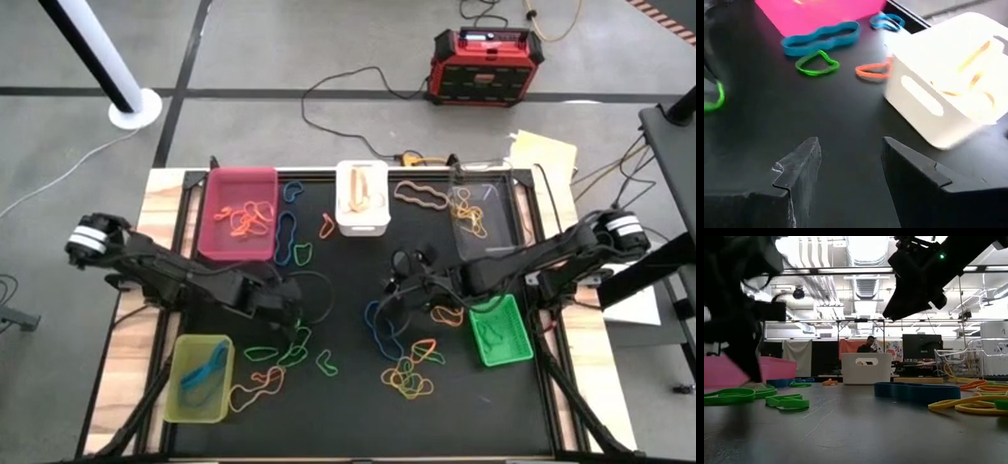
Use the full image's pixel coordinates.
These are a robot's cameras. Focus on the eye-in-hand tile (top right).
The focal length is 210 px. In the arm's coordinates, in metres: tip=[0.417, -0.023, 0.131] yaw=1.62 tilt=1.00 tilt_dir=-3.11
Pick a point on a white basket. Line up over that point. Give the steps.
White basket: pixel (962, 75)
Going straight down, the gripper lands at: (839, 206)
Error right in the picture ~ 0.201 m
Error up in the picture ~ 0.197 m
Picture right, in the arm's axes = (cos(yaw), sin(yaw)) = (cos(1.62), sin(1.62)) = (-0.049, 0.999)
Picture up, in the arm's axes = (-sin(yaw), cos(yaw)) = (-0.999, -0.049)
Move = error right * picture right + error up * picture up = 0.201 * (-0.049, 0.999) + 0.197 * (-0.999, -0.049) = (-0.207, 0.191) m
Goal = tip + move = (0.417, -0.023) + (-0.207, 0.191) = (0.210, 0.168) m
Distance to move = sqrt((-0.207)**2 + 0.191**2) = 0.282 m
Lined up already (within 0.02 m)? 0.282 >= 0.02, so no
